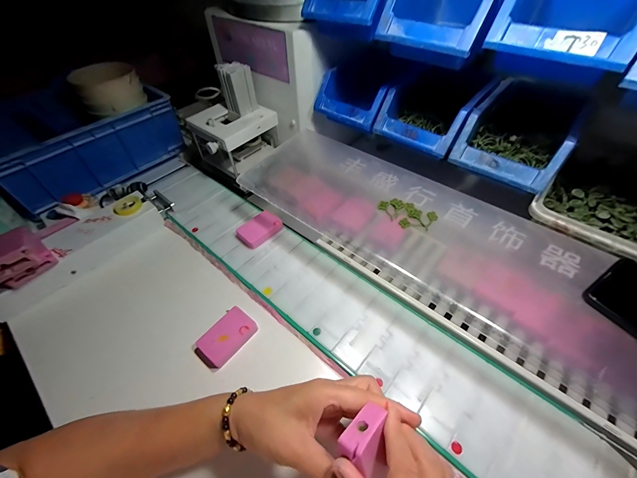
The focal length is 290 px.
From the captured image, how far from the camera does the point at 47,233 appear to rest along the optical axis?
46.1 cm

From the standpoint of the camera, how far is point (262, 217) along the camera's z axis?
487mm

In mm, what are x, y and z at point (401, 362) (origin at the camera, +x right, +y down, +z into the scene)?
(101, 150, 349)

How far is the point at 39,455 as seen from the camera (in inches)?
9.84

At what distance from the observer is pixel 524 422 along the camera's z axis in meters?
0.31

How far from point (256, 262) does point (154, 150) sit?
0.39 m

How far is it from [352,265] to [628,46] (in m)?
0.36

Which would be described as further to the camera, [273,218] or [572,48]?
[273,218]

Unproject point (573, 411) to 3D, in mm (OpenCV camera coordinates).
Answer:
(279, 189, 315)

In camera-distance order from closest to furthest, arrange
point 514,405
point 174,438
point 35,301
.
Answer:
1. point 174,438
2. point 514,405
3. point 35,301

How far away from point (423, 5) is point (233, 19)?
31.6 cm

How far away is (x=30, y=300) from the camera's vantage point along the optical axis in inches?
16.41

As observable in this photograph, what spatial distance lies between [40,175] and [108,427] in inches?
18.75

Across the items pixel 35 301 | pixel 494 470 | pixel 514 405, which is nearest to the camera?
pixel 494 470

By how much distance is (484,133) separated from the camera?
0.41 meters

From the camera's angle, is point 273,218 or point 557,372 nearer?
point 557,372

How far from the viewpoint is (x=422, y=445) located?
208 mm

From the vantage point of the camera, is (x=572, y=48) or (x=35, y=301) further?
(x=35, y=301)

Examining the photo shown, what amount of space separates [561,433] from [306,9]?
2.002 ft

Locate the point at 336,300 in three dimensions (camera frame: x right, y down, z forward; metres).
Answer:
(0.026, 0.087, 0.408)

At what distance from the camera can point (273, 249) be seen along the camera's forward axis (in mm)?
471

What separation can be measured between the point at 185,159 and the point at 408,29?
1.771ft

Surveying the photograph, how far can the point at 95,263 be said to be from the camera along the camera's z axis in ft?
1.52
